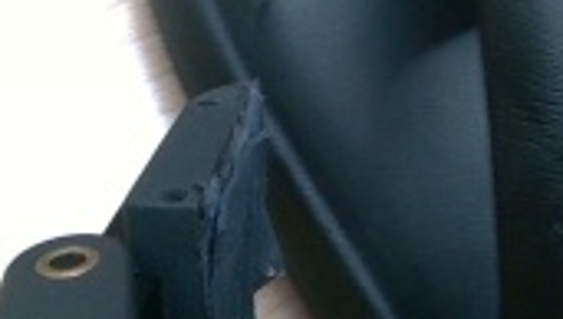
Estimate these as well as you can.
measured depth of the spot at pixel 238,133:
9.4cm
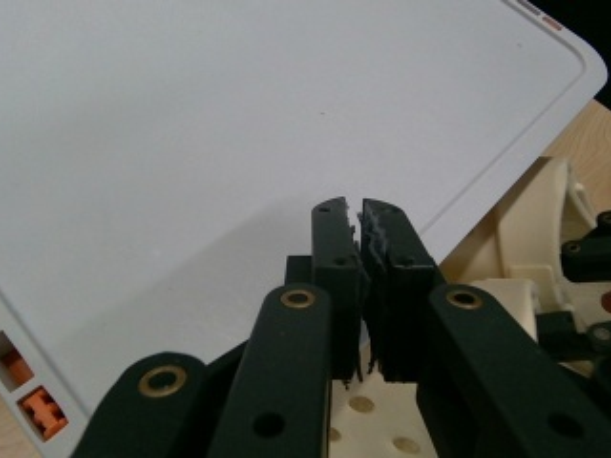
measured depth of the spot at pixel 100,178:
11.2cm
